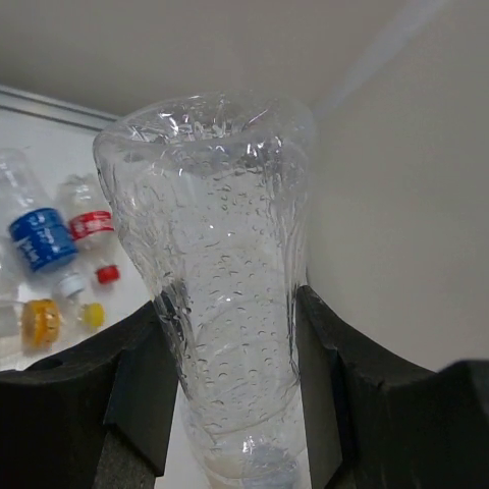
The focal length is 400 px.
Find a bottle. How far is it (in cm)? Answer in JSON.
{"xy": [80, 199], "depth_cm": 55.5}
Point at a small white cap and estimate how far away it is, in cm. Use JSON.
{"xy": [71, 284], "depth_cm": 50.9}
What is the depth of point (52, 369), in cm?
7.1
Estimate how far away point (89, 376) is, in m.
0.065
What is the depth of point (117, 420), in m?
0.075
